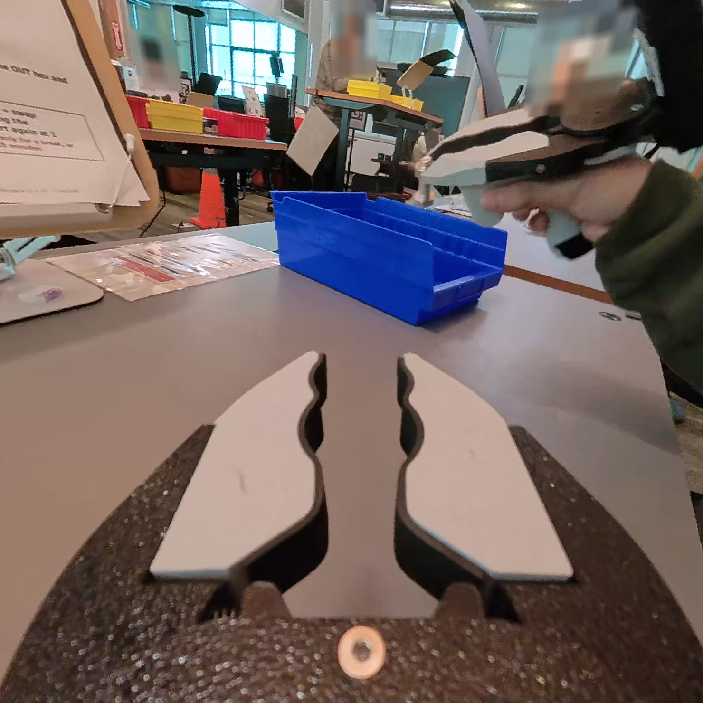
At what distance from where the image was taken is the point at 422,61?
3273mm

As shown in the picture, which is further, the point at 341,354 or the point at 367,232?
the point at 367,232

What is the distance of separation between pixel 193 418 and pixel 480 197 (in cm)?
27.8

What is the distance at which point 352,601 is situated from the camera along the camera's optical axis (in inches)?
6.96

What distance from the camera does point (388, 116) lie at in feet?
10.77

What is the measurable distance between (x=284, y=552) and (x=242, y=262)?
0.59 meters

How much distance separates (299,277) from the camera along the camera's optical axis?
586 mm

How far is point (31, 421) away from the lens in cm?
25.9

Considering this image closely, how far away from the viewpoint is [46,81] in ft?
1.15

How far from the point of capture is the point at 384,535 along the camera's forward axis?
0.21m

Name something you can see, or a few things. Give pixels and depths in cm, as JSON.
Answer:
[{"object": "laminated sheet", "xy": [165, 264], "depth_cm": 55.3}, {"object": "blue bin", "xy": [382, 254], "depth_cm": 47.4}, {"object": "grey table", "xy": [106, 402], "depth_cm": 28.4}]

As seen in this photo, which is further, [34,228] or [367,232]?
[367,232]

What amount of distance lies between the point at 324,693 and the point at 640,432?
40.1 cm

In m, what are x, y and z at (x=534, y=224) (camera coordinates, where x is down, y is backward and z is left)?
(-0.106, -0.333, -0.156)

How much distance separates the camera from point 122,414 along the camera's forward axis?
0.904 ft

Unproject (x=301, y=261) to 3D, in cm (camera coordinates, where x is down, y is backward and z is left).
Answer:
(-13.0, -58.8, 7.3)

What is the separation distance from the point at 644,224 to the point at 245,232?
0.66 metres
